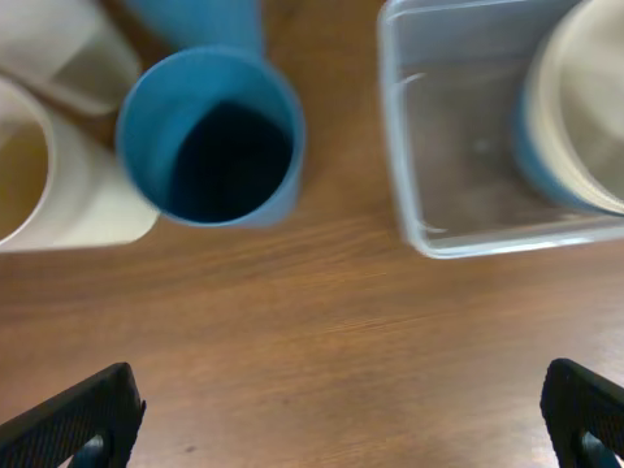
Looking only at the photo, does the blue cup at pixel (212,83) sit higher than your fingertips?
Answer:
Yes.
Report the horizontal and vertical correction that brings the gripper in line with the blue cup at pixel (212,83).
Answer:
0.077 metres left; 0.043 metres up.
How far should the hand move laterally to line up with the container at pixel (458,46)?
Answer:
0.097 metres right.
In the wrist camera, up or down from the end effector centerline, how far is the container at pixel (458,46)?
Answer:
0.059 metres up.
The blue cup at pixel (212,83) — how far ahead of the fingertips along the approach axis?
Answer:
Roughly 0.187 metres.
